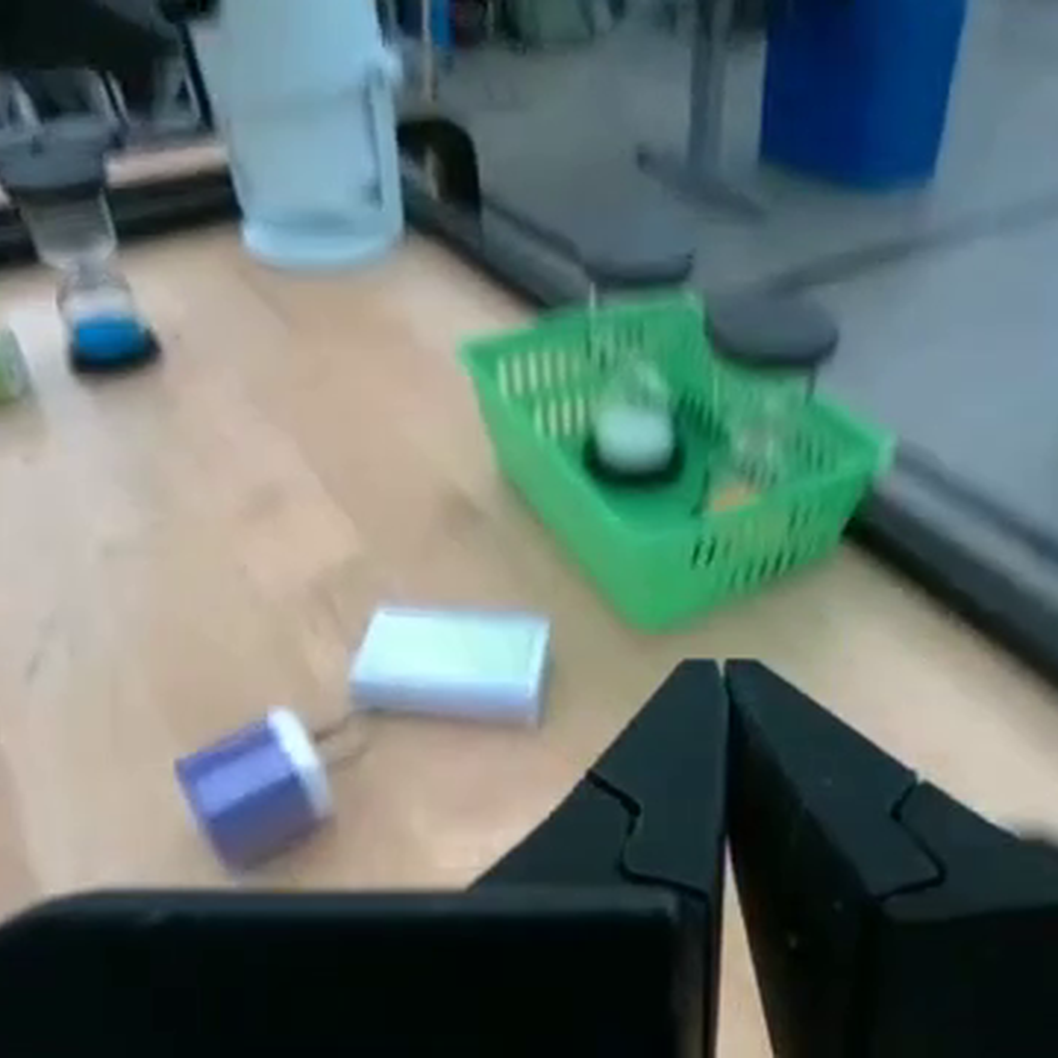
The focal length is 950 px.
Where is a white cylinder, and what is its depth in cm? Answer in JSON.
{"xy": [298, 60], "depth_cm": 52.2}
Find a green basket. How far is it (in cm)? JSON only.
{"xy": [674, 556], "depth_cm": 31.7}
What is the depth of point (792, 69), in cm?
287.9
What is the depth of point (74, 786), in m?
0.293
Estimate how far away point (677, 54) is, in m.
4.026
